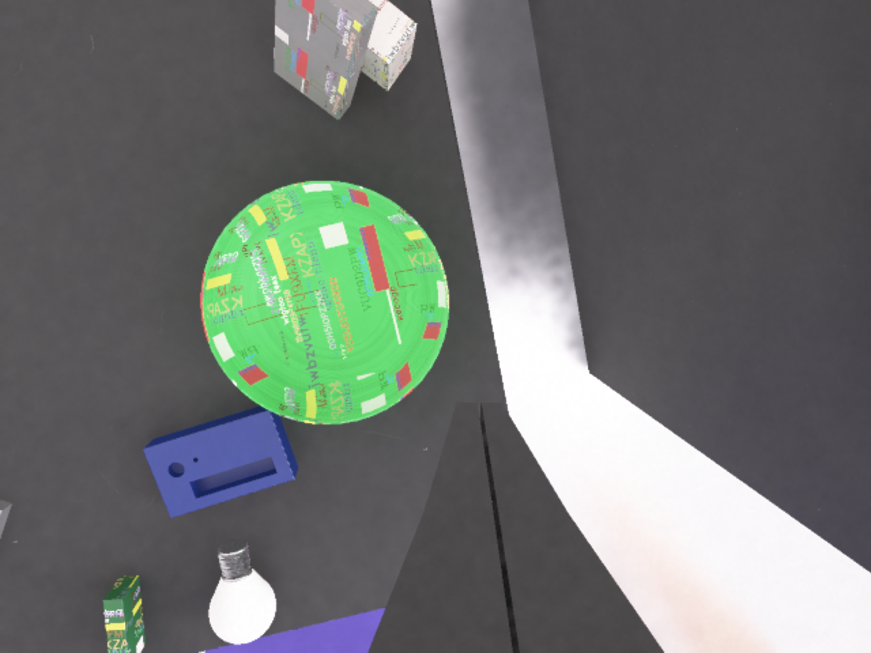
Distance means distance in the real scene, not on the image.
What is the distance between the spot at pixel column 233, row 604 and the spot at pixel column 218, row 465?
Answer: 116 millimeters
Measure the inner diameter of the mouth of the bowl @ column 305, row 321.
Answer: 182 millimeters
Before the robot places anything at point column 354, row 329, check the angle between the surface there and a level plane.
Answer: 0°
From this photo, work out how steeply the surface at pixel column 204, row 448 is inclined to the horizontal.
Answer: 0°
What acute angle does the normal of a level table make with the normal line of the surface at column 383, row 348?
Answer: 34°
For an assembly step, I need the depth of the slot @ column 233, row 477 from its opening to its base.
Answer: 13 millimeters
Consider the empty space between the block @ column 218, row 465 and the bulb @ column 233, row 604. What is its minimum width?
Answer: 37 millimeters
